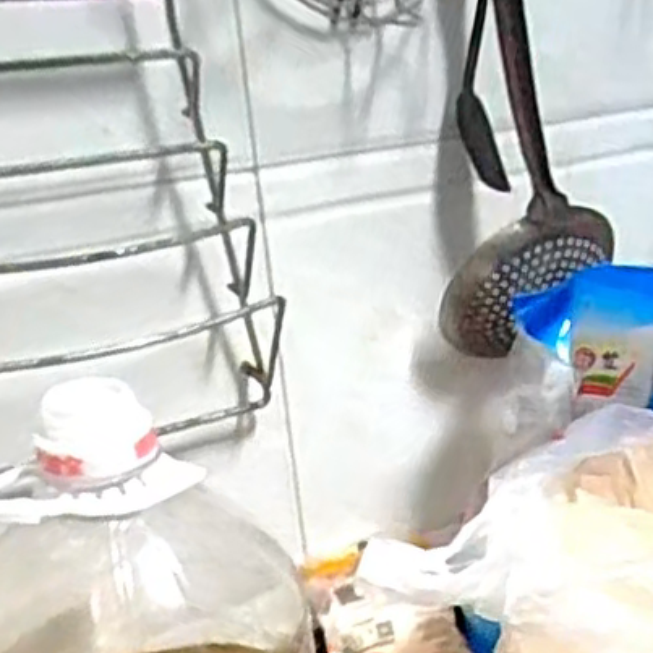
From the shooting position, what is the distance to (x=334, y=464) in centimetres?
73.5

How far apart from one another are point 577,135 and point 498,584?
0.431 meters

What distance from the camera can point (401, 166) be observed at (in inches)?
26.86

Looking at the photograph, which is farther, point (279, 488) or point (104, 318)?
point (279, 488)

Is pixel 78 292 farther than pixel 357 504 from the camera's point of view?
No

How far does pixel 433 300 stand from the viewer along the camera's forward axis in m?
0.722

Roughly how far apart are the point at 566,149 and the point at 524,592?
448 mm

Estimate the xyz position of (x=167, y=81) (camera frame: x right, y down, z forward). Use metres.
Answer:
(-0.082, -0.128, 0.571)

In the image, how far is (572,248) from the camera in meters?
0.667

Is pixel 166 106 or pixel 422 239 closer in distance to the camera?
pixel 166 106

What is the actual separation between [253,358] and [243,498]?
0.342 feet

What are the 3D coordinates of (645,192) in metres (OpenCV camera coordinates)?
(0.258, -0.109, 0.805)

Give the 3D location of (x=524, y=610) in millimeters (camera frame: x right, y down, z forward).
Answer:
(81, 116, 398)

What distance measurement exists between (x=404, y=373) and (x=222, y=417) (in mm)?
147

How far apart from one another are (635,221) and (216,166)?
0.393m

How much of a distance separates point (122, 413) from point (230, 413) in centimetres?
22.9

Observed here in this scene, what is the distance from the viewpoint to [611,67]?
37.48 inches

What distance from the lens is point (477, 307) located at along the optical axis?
68.5cm

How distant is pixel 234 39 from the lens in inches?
23.84

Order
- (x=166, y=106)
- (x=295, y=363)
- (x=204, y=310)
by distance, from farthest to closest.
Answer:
1. (x=295, y=363)
2. (x=204, y=310)
3. (x=166, y=106)

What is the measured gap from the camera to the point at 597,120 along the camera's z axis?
758mm

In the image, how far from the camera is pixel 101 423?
0.431m

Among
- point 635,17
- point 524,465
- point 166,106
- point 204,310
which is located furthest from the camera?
point 635,17
